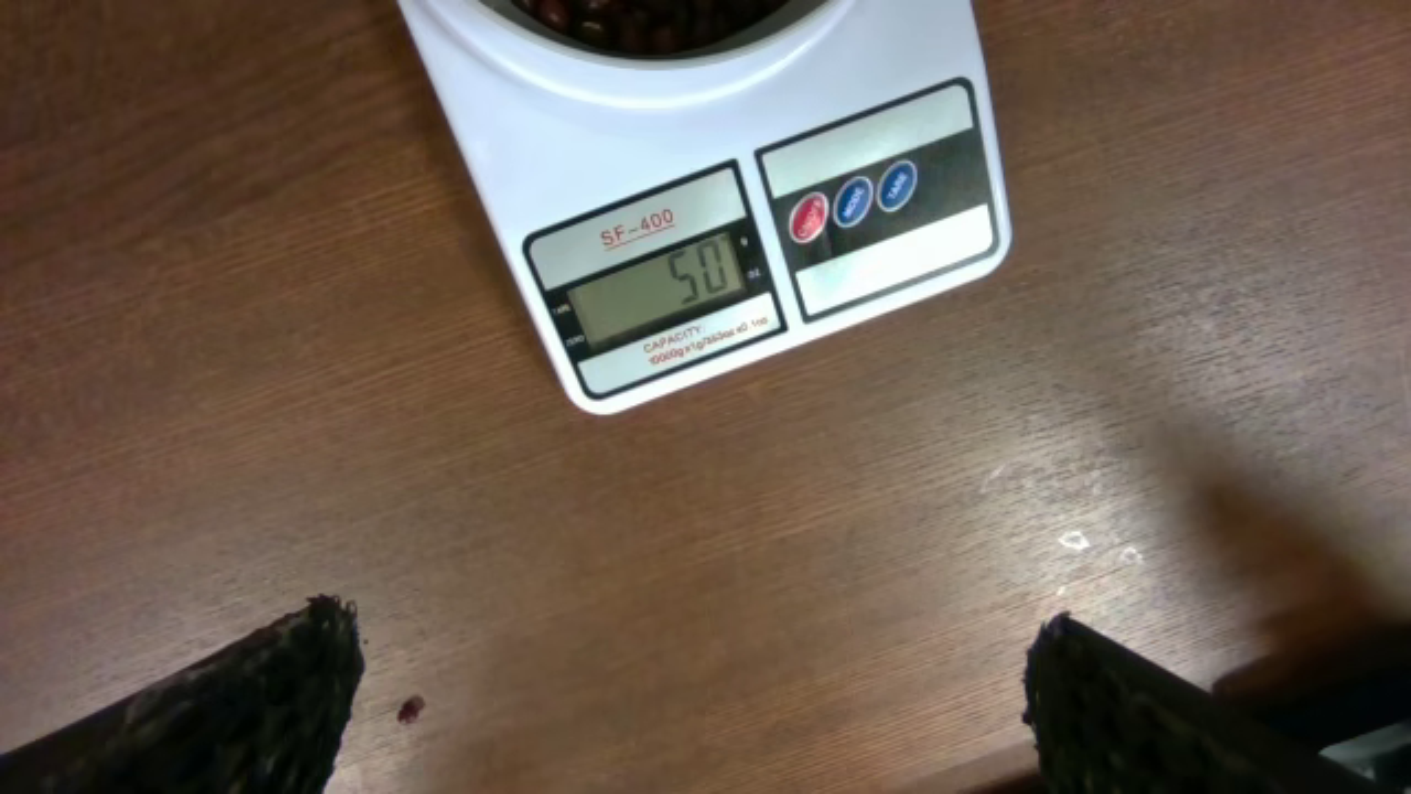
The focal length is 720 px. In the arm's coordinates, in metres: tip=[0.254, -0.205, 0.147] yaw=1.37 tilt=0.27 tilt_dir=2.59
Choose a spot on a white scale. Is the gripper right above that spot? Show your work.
White scale: pixel (741, 195)
Where the gripper would land: (663, 402)
Gap right in the picture ≈ 0.023 m
Gap up in the picture ≈ 0.068 m
Picture right, in the arm's axes = (cos(yaw), sin(yaw)) = (cos(1.37), sin(1.37)) = (0.199, 0.980)
Picture up, in the arm's axes = (-sin(yaw), cos(yaw)) = (-0.980, 0.199)
Move = gap right × picture right + gap up × picture up = 0.023 × (0.199, 0.980) + 0.068 × (-0.980, 0.199) = (-0.062, 0.036) m
New position = tip + move = (0.254, -0.205) + (-0.062, 0.036) = (0.192, -0.169) m
Length of the move = √((-0.062)² + 0.036²) = 0.072 m
Lined up (within 0.02 m)? 0.072 ≥ 0.02, so no
